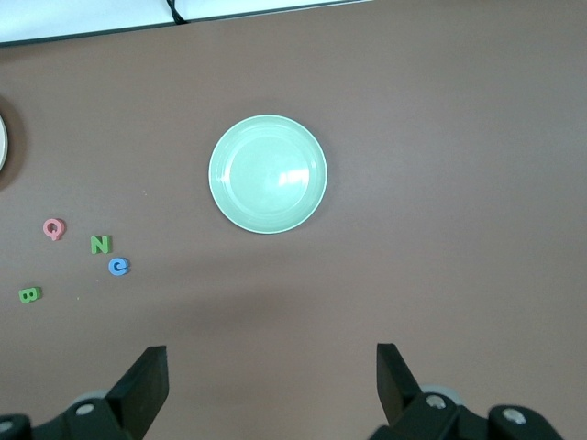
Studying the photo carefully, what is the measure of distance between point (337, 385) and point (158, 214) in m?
0.437

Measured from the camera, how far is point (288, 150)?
0.609 m

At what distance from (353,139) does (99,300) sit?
0.530 m

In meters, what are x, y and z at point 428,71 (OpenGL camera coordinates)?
(0.227, 0.255, -0.601)

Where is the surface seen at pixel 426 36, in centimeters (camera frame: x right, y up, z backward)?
(22.3, 31.6, -59.9)

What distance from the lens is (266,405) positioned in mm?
625

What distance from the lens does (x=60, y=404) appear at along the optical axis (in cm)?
63.4

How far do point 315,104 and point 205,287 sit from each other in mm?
371

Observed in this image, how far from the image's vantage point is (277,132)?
1.986ft

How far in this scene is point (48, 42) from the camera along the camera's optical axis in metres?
0.614

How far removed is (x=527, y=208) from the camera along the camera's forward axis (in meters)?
0.605

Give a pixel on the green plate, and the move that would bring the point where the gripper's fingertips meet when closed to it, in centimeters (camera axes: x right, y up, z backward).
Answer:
(266,172), offset (-4.0, 14.3, -44.7)

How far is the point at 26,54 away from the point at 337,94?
0.548 m

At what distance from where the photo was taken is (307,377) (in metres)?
0.623

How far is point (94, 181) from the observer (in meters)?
0.622
